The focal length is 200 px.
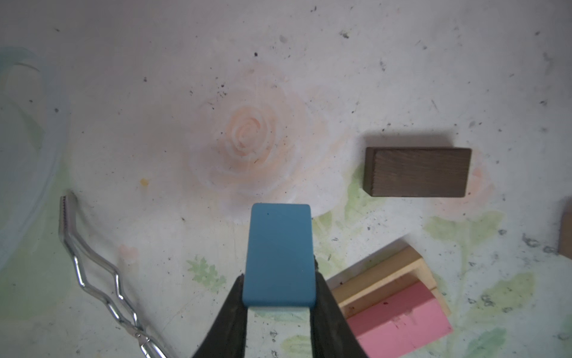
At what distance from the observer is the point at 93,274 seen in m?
0.168

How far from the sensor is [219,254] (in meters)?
0.161

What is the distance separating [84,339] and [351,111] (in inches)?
11.58

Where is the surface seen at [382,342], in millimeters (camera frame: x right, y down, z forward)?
(64, 101, 140)

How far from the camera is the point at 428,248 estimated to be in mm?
157

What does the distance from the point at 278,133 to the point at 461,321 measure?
0.201m

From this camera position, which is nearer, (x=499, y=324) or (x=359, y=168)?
(x=359, y=168)

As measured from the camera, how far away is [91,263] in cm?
16.5

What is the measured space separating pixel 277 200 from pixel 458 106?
135mm

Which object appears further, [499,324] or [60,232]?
[499,324]

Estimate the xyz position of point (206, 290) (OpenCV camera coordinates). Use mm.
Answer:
(-66, 86, 168)

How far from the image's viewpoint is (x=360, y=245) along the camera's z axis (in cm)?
15.8

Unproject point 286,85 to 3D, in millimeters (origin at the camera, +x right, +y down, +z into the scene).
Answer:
(0, -59, 134)

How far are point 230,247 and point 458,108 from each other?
7.29 inches

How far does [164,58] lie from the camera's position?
13.2cm

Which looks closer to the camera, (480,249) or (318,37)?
(318,37)

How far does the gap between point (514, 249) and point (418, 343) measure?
3.83 inches

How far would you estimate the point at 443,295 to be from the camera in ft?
0.542

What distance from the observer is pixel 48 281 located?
170 millimetres

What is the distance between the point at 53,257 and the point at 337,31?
0.908 feet

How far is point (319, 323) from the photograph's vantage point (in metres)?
0.075
